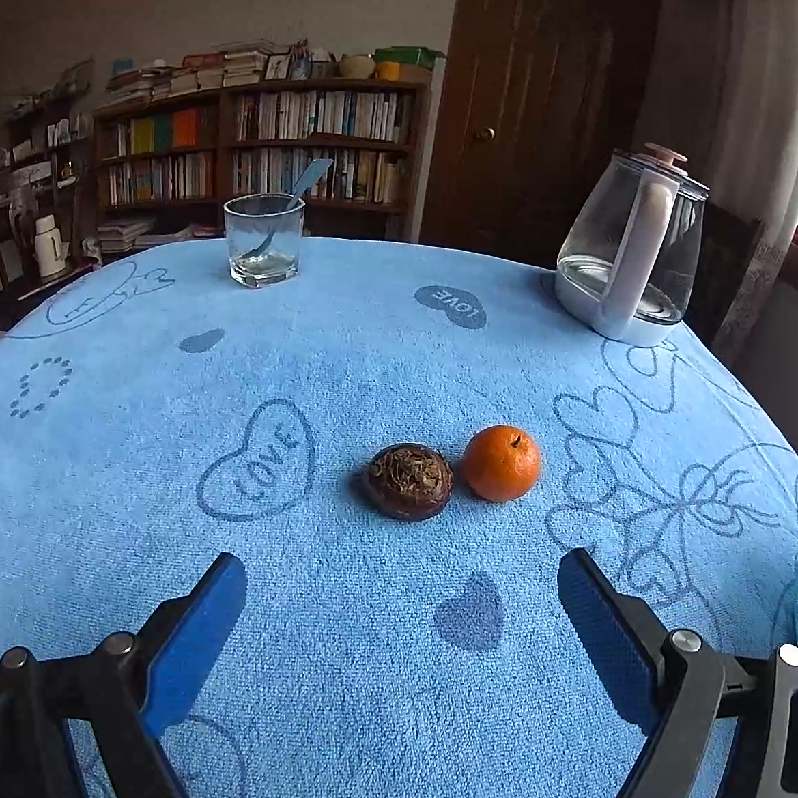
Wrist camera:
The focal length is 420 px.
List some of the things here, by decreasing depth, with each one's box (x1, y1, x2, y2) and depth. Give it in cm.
wooden bookshelf: [95, 79, 428, 239]; 159.5 cm
clear drinking glass: [224, 193, 305, 288]; 33.0 cm
glass electric kettle: [555, 143, 709, 347]; 28.6 cm
blue spoon: [240, 158, 332, 261]; 27.7 cm
brown shiitake mushroom: [361, 443, 453, 521]; 18.9 cm

